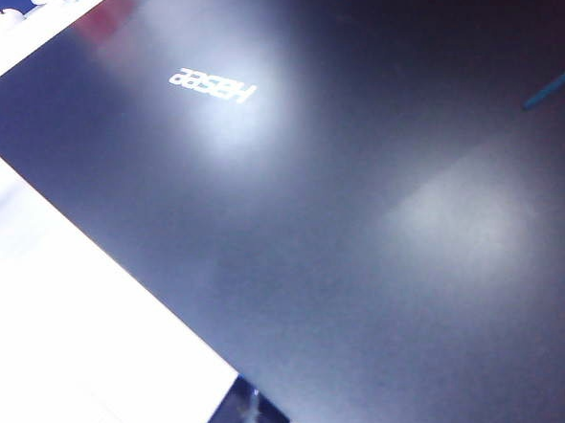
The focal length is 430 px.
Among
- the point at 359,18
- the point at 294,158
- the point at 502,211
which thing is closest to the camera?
the point at 502,211

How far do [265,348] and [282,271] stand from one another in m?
0.020

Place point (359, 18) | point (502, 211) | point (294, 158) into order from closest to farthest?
point (502, 211), point (294, 158), point (359, 18)

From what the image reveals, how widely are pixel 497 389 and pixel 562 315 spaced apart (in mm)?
22

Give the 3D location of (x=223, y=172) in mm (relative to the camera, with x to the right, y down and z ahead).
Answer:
(-19, -13, 141)

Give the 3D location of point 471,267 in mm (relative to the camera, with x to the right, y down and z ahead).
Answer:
(45, 13, 103)

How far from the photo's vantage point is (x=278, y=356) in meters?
0.101

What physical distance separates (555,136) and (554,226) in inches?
1.19

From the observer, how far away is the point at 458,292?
0.100 meters

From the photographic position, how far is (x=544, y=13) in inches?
5.87

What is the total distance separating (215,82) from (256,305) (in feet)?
0.325

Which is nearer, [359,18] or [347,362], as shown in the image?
[347,362]

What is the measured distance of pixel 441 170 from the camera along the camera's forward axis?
0.121 m

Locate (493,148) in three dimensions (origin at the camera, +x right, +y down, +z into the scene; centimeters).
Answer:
(6.0, -1.8, 12.1)

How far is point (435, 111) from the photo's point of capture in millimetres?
135

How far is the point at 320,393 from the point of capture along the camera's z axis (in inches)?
3.70

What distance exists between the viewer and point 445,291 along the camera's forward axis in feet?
0.331

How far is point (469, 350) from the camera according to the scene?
0.304 feet

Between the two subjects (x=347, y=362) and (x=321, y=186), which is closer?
(x=347, y=362)

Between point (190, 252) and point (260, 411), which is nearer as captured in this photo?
point (260, 411)

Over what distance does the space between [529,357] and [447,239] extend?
0.103 ft

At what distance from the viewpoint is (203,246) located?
125 millimetres

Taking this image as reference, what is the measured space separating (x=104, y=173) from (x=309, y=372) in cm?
10.0
